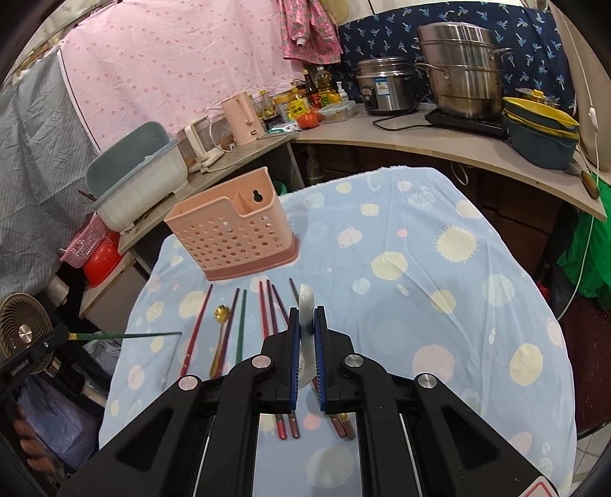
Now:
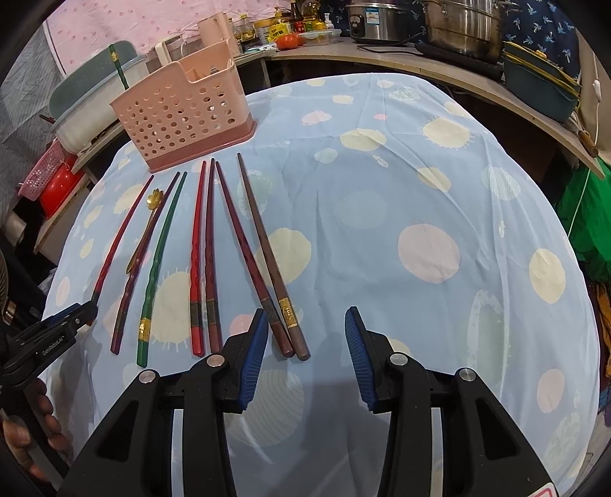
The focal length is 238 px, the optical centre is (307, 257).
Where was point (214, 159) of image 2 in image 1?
[269, 282]
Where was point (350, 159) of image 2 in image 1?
[380, 289]
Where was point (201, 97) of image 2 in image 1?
[252, 228]
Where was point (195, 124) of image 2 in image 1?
[248, 248]
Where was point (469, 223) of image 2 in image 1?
[465, 338]
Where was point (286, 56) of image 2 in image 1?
[309, 140]
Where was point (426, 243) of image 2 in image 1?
[432, 360]
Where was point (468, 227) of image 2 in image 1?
[464, 341]
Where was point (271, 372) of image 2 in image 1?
[332, 446]
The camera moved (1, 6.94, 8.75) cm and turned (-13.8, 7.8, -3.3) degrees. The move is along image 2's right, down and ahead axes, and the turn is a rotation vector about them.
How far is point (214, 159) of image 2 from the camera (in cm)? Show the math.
In image 1: (269, 282)
Lens distortion: too large to triangulate
Depth by eye: about 26.9 cm
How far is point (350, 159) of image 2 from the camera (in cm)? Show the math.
In image 1: (380, 289)
Lens distortion: too large to triangulate
Depth by eye: about 21.7 cm
